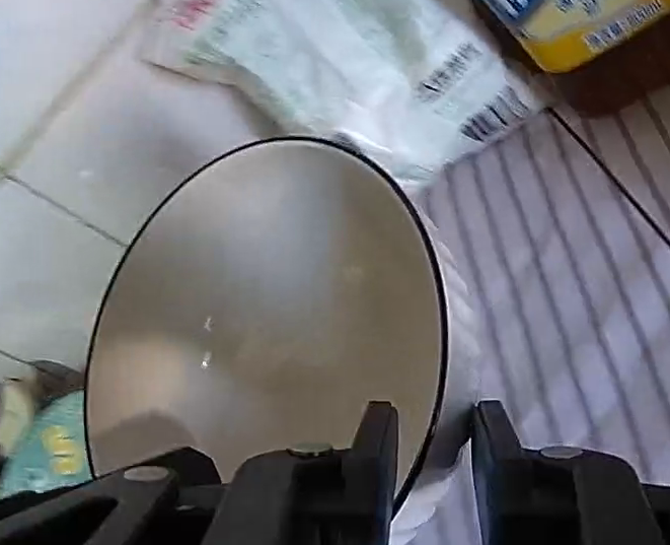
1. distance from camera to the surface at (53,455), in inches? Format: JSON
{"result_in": 15.3}
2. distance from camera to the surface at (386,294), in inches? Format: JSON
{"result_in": 6.8}
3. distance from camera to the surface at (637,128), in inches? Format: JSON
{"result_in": 10.1}
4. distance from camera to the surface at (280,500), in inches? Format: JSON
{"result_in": 3.4}
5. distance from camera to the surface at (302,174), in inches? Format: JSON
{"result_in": 7.0}
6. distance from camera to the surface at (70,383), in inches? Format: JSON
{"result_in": 19.7}
